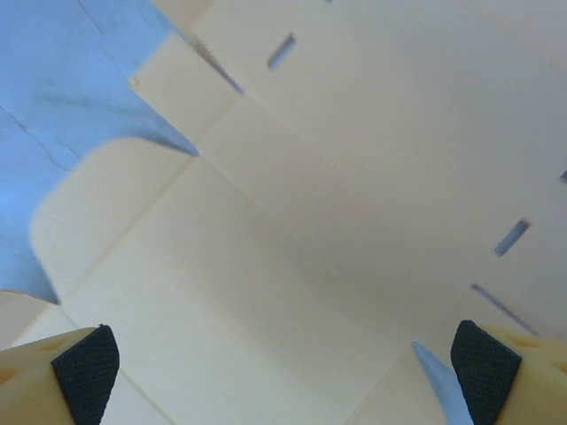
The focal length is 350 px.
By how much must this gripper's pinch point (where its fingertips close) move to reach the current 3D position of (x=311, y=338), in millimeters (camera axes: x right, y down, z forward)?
(14, 25, 75)

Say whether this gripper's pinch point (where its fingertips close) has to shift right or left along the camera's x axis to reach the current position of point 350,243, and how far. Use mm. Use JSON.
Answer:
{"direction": "right", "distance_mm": 33}

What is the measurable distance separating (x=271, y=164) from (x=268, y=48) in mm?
63

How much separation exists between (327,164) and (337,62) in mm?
55

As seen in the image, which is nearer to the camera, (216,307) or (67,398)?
(67,398)

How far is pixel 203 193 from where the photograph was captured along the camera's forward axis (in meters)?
0.179

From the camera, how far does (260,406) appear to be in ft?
0.545

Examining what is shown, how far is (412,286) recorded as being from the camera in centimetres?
16.8

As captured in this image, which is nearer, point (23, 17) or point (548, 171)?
point (548, 171)

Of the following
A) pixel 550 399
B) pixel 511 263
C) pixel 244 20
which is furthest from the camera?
pixel 244 20

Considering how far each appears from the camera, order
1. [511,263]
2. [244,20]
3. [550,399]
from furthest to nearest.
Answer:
1. [244,20]
2. [511,263]
3. [550,399]

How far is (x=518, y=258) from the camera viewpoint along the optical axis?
166 millimetres

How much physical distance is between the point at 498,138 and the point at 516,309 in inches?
3.29

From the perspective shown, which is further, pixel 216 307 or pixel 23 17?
pixel 23 17

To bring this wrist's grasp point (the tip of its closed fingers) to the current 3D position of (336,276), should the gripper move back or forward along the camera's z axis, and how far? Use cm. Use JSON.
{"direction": "forward", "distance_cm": 7.7}

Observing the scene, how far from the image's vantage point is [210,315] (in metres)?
0.172

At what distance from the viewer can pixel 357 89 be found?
7.06 inches

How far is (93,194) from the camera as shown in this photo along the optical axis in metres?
0.182

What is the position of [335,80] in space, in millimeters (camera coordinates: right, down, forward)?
(29, -69, 180)

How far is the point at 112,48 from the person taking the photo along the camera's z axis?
7.49 inches

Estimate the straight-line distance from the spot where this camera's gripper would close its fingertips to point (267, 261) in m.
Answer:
0.081

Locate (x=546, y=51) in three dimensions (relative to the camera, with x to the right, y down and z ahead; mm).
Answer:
(136, -82, 175)

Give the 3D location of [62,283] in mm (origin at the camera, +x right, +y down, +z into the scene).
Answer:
(-112, 36, 178)

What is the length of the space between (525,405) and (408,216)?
0.111m

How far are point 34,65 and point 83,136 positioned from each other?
0.052 m

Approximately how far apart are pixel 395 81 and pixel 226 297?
14.0 cm

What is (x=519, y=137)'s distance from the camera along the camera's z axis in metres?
0.172
